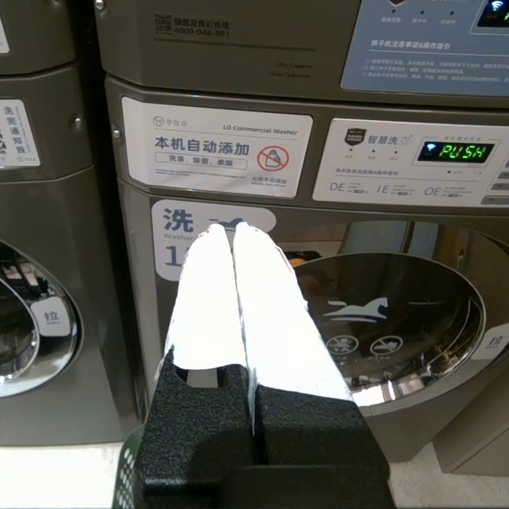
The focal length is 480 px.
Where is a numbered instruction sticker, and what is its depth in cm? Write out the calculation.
Pixel: (198, 148)
Opposite edges: (126, 140), (303, 158)
Size in the image = √((303 - 126)² + (158 - 140)²) = 178 px
True size ≈ 18.9 cm
Depth = focal length · true size / size in the image = 480 · 18.9 / 178 = 51.0 cm
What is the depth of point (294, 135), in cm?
47.6
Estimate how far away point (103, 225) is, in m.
0.670
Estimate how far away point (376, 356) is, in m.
0.825
